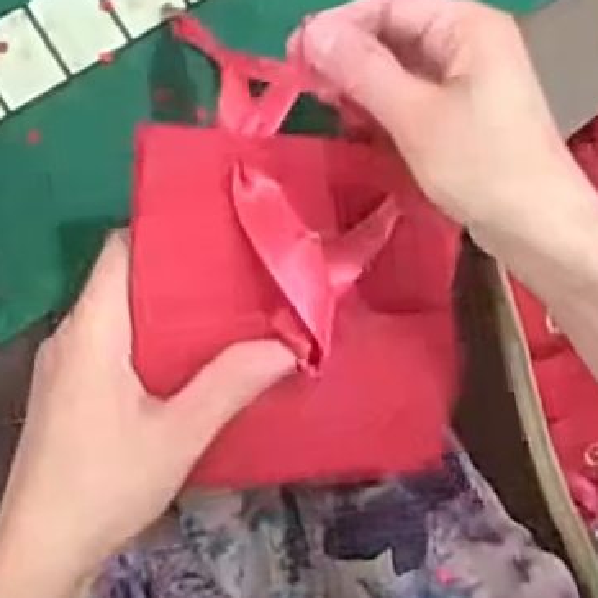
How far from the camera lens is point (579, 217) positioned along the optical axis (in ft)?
1.153

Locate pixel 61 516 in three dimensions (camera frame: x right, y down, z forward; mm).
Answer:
(-81, 74, 354)

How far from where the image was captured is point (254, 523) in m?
0.525

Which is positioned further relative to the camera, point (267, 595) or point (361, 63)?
point (267, 595)

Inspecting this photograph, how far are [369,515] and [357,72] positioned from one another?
23.1 centimetres

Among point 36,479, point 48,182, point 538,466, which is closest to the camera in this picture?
point 36,479

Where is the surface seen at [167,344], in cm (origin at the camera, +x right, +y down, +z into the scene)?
(-4.8, 1.7, 37.9)

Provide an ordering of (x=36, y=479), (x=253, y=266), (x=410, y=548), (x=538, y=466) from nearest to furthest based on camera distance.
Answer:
(x=36, y=479) < (x=253, y=266) < (x=410, y=548) < (x=538, y=466)

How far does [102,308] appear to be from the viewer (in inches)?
14.67

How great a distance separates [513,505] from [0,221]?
47.2 centimetres

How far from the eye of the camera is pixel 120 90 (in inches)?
17.60

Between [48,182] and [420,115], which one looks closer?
[420,115]

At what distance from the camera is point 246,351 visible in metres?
0.393

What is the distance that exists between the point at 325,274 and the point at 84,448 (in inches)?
4.32

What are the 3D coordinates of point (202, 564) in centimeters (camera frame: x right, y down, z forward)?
(-4.8, 13.1, 51.3)

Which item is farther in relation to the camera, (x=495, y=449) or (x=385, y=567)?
(x=495, y=449)

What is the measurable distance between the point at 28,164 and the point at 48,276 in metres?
0.049

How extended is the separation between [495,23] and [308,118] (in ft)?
0.268

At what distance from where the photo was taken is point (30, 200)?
0.442 m

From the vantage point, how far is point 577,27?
0.462 meters

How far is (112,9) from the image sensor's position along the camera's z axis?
45.2cm

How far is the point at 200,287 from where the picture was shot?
384 millimetres

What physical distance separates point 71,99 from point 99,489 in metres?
0.179
